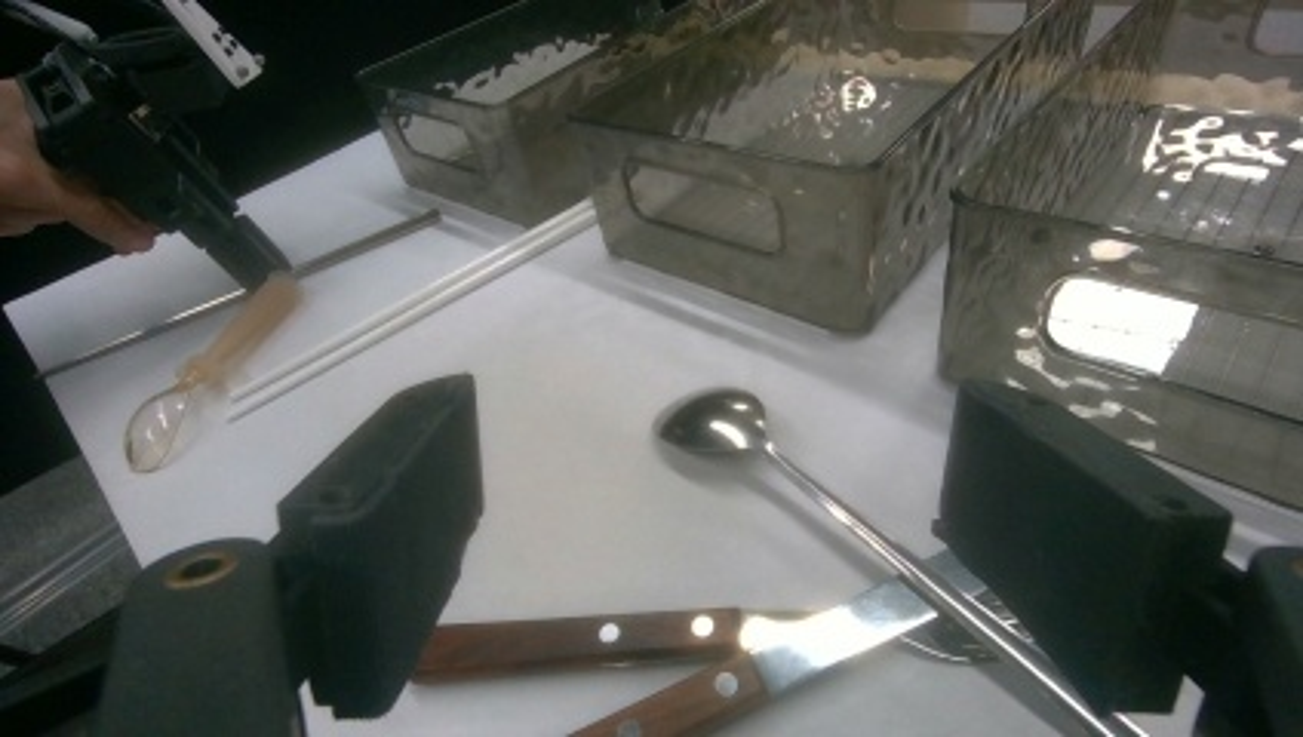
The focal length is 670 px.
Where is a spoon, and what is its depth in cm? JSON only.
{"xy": [155, 422], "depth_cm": 32.0}
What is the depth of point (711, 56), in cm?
37.1
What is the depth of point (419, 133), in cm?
40.7
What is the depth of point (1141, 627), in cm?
6.6
